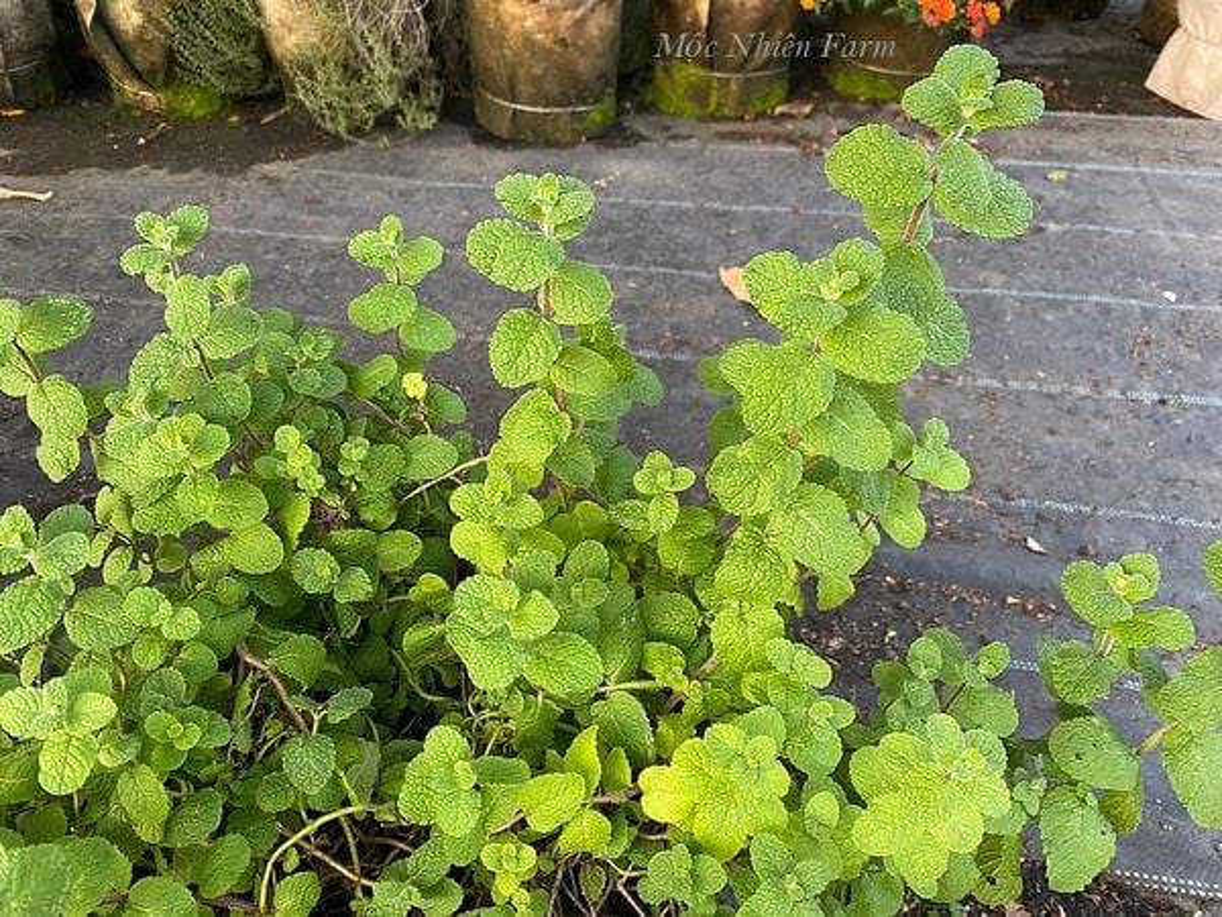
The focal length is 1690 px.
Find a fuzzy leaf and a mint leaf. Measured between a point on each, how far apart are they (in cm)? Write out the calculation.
Fuzzy leaf: pixel (1074, 838), depth ≈ 55.5 cm
Mint leaf: pixel (776, 384), depth ≈ 51.0 cm
Gap across the image ≈ 18.0 cm
Depth gap = 55.5 - 51.0 = 4.5 cm
Total distance = sqrt(gap across the image^2 + depth gap^2) = sqrt(18.0^2 + 4.5^2) = 18.6 cm
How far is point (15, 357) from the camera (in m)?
0.565
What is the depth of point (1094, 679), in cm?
55.3
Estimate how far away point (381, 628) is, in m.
0.643
